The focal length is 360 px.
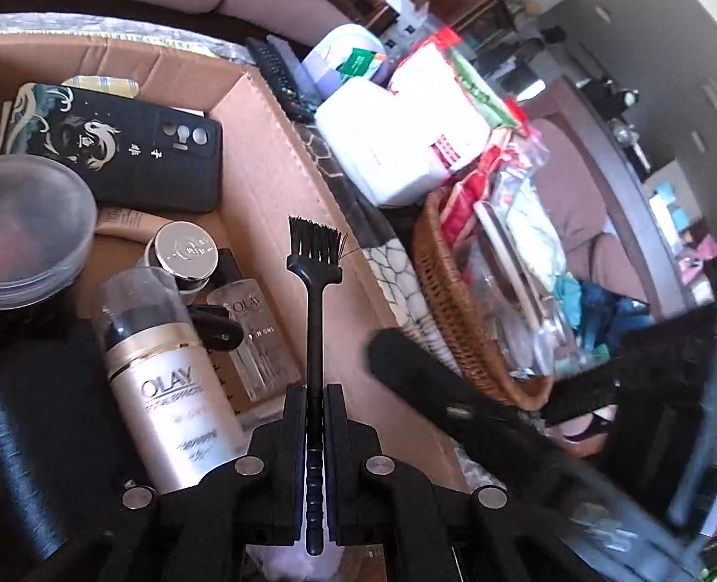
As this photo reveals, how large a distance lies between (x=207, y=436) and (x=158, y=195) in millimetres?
161

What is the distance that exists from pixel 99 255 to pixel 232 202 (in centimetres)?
10.6

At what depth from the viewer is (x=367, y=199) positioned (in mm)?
435

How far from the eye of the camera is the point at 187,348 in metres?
0.131

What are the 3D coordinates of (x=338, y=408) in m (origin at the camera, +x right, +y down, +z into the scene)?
(-0.006, 0.035, 0.105)

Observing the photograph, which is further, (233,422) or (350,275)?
(350,275)

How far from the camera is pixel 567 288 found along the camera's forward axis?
123.5 centimetres

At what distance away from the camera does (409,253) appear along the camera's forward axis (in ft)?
1.464

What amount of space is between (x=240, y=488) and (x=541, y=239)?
1391 mm

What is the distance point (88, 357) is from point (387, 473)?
0.120m

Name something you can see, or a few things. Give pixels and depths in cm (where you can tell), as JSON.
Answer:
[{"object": "silver-capped jar", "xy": [187, 252], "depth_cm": 17.3}, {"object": "round lidded tub", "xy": [8, 232], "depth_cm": 8.8}, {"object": "black brush", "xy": [314, 255], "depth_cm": 14.7}, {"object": "black phone case", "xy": [123, 153], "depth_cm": 17.7}, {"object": "clear bottle", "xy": [251, 337]}]

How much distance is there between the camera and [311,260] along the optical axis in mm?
145

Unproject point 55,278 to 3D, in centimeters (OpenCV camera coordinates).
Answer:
(-11.2, -0.6, 10.0)

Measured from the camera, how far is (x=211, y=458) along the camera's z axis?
0.376 ft

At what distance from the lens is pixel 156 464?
0.108 meters

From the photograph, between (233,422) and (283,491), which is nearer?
(283,491)

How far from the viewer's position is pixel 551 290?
1172 millimetres

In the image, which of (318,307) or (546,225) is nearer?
(318,307)
